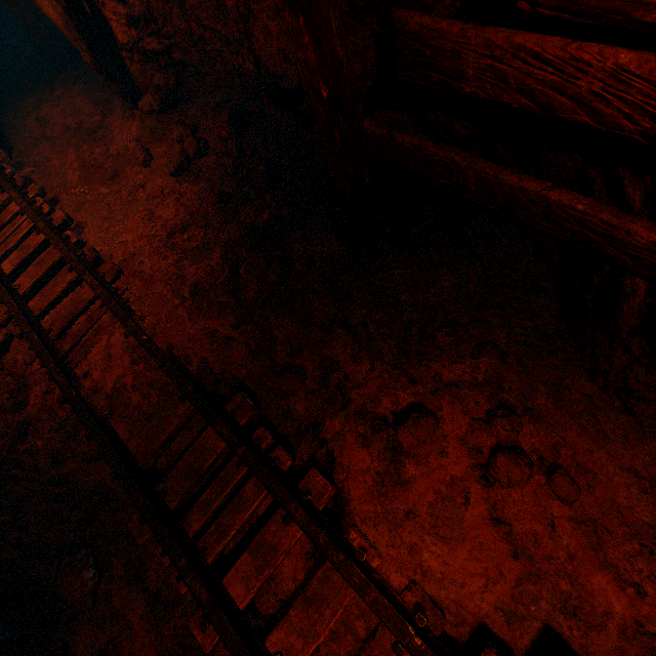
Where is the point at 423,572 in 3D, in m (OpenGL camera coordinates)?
(0.53, -1.36, -1.83)

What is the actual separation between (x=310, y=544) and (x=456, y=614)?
2.92 ft

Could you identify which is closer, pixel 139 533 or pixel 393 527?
pixel 393 527

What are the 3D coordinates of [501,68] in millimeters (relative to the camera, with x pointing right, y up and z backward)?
(606, 906, -1144)

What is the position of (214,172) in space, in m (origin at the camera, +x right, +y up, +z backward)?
(-1.21, 1.66, -3.50)

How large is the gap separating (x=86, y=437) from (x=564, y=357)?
3.47 metres

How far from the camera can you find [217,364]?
8.66ft

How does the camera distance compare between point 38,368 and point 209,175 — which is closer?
point 38,368

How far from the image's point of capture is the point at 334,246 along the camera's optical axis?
284 centimetres

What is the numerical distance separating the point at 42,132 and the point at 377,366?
6.07 metres

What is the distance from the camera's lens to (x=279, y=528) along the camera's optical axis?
2.04 m

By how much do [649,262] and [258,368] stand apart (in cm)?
237

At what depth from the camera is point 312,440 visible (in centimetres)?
231

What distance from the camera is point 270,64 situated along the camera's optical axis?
2721mm

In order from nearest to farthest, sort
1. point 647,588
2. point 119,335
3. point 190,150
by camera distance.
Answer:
point 647,588
point 119,335
point 190,150

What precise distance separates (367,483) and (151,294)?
238 centimetres

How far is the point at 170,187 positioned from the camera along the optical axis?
11.8 feet

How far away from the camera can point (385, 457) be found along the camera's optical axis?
6.76 ft

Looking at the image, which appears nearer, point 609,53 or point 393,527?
point 609,53

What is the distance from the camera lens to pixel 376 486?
79.4 inches

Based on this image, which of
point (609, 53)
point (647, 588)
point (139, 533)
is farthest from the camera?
point (139, 533)

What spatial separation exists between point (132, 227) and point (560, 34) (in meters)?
3.78

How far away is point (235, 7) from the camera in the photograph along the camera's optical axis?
2.62m
